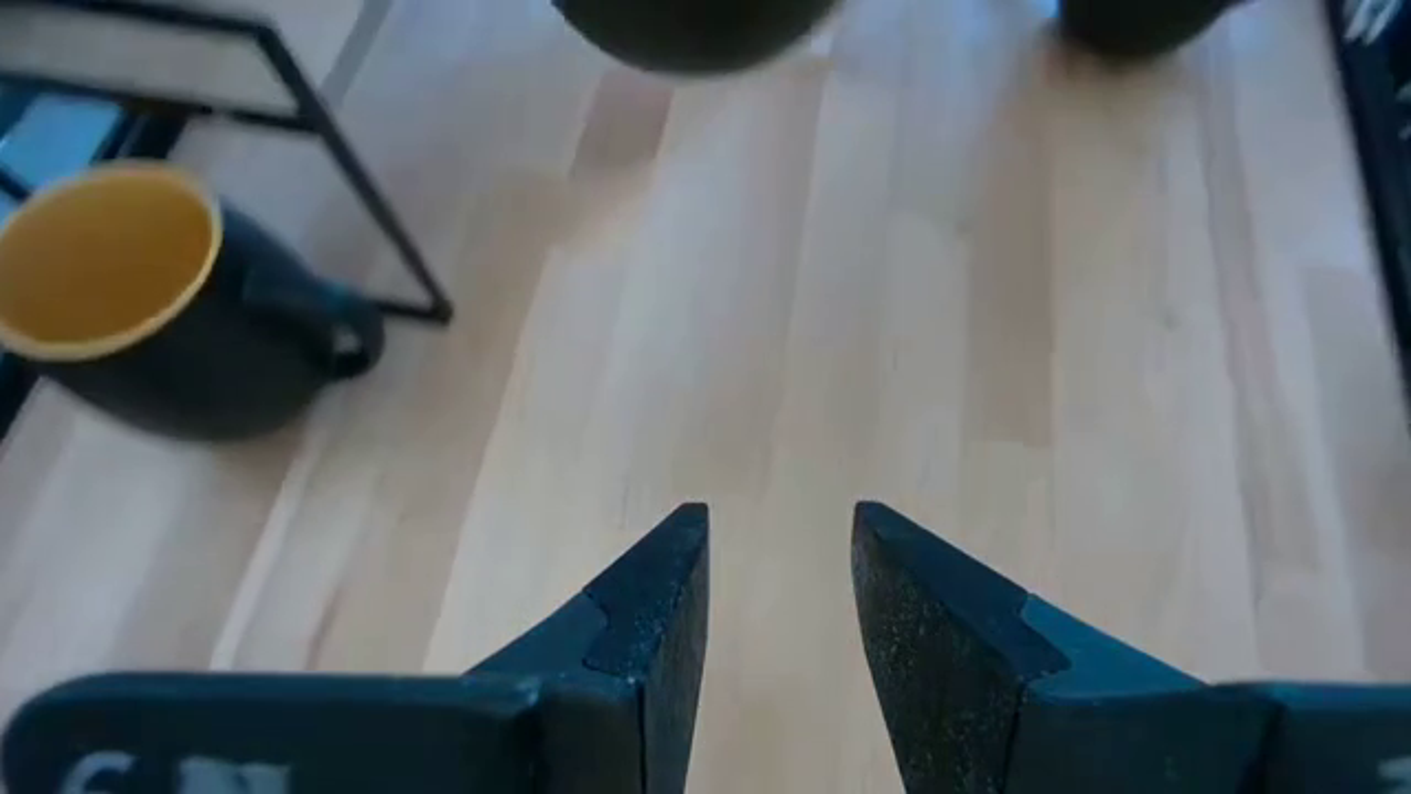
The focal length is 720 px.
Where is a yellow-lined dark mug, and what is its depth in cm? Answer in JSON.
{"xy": [155, 338], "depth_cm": 26.1}
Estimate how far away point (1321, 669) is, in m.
0.320
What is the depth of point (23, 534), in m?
0.333
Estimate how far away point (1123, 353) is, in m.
0.380
